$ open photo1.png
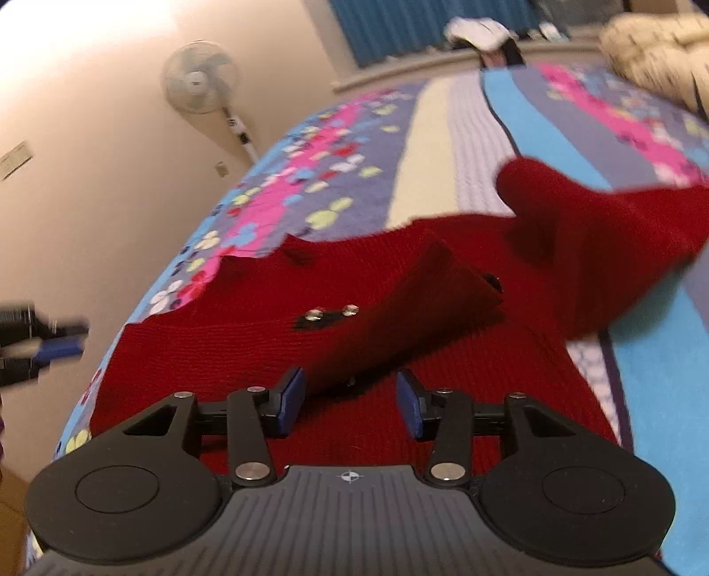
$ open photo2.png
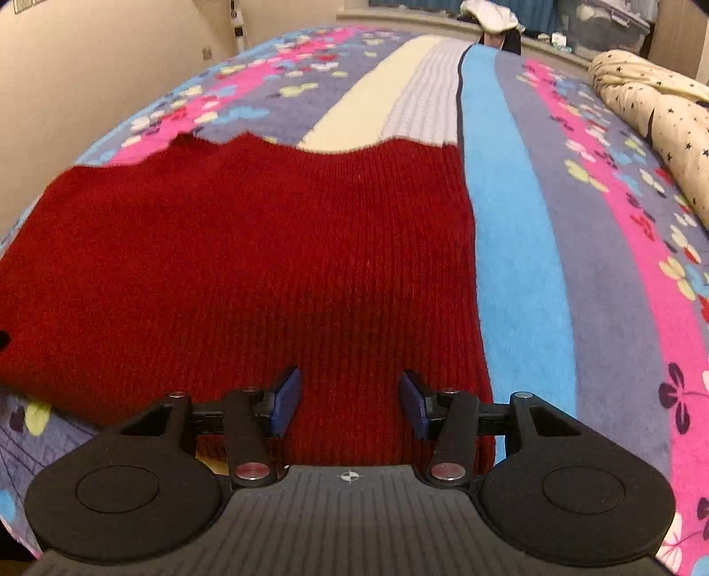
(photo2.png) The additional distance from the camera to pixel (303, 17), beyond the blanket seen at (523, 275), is 1199 mm.
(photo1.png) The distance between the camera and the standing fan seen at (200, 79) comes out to 1313 mm.
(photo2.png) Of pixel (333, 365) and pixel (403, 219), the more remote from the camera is pixel (403, 219).
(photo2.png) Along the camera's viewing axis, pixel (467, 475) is 55 mm out.
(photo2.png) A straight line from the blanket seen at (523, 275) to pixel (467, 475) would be 232 mm long.
